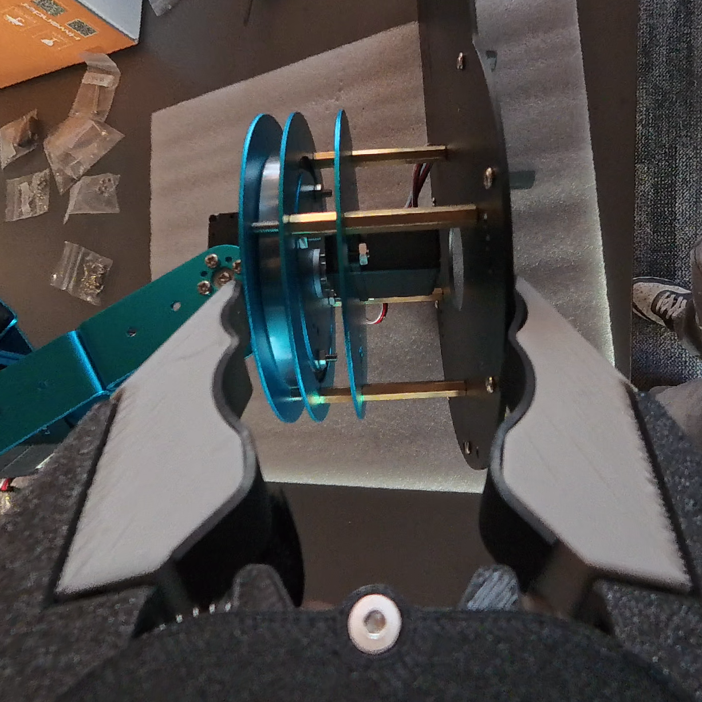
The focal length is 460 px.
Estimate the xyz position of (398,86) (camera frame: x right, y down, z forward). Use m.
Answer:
(0.030, -0.164, 0.274)

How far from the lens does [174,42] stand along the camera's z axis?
1.197ft

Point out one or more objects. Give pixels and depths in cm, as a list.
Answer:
- teal arm links (10, 382): 17.8 cm
- white foam sheet (539, 132): 23.7 cm
- black base plate (477, 251): 13.4 cm

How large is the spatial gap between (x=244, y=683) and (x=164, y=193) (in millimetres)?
374

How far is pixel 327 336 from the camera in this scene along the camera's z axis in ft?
0.56

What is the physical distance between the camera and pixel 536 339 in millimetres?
102

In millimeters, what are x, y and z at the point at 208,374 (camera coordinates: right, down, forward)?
(-28, 4, 96)

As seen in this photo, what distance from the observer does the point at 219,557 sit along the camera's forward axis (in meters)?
0.07

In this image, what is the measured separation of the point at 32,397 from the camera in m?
0.18

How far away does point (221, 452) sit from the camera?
8.0 centimetres

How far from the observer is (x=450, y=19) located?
0.15 metres

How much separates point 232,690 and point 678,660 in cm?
4.9

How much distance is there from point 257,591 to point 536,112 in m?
0.27

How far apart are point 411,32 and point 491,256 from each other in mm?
229

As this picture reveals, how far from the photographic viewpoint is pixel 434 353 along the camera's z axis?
0.852 ft
